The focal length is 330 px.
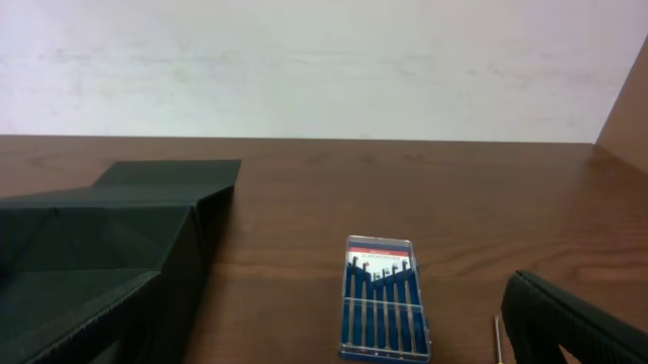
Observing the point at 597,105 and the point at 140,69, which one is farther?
the point at 597,105

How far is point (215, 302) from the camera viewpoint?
0.975 ft

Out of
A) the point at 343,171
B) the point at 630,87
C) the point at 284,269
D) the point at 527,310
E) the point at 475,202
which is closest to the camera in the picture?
the point at 527,310

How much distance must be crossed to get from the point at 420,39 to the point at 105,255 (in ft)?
1.663

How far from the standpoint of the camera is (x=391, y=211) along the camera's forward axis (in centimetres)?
42.7

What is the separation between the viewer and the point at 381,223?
1.321 feet

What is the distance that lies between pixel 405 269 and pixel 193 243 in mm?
205

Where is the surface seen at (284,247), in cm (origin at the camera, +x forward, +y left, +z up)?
(36.4, 4.1, -7.4)

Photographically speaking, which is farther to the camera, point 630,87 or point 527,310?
point 630,87

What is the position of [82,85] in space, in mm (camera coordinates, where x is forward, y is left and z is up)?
(546, 400, 160)

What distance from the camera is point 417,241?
0.378 metres

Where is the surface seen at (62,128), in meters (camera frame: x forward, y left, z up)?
(0.585, 0.465, 0.093)

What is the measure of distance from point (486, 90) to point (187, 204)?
51.4 centimetres

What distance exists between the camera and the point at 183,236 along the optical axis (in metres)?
0.262

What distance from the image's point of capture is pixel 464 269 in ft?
1.115

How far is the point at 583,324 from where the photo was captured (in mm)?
66

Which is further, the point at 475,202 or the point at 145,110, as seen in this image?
the point at 145,110

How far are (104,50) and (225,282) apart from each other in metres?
0.443

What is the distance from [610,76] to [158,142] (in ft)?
2.592

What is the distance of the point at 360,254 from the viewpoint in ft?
1.157

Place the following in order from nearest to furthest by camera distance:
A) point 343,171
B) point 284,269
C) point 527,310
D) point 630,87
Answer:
point 527,310 → point 284,269 → point 343,171 → point 630,87

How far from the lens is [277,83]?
21.53 inches

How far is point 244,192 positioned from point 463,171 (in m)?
0.341
